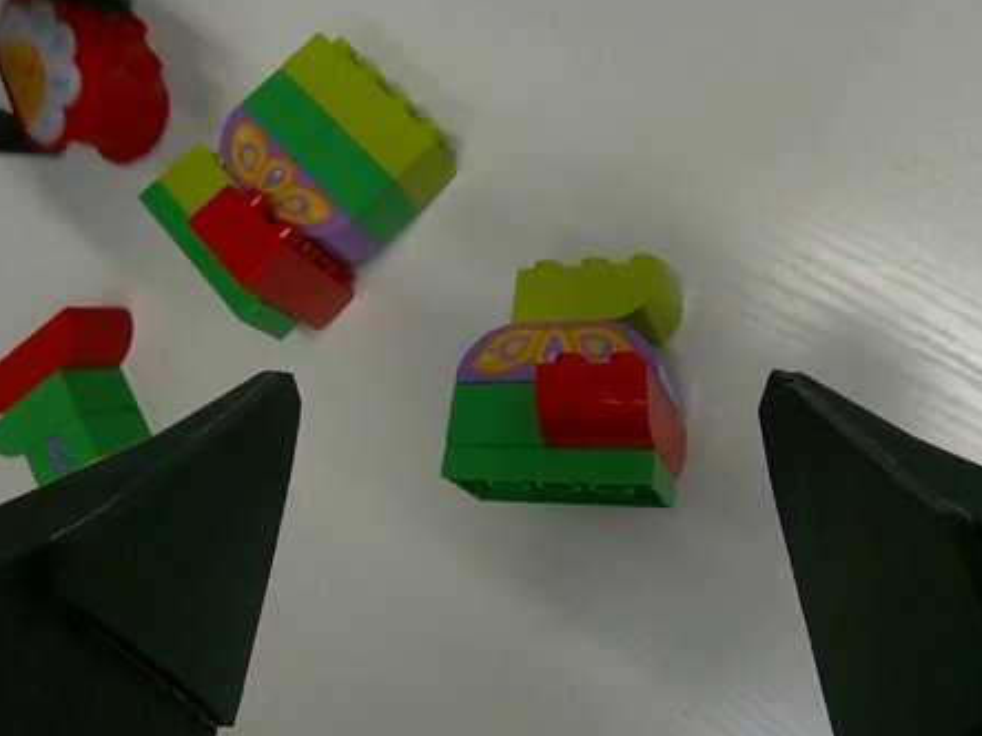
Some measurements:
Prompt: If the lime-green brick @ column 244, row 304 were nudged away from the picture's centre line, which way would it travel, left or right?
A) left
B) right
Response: A

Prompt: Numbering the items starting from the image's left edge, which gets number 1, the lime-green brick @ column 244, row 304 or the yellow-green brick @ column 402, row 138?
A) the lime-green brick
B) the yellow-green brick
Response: A

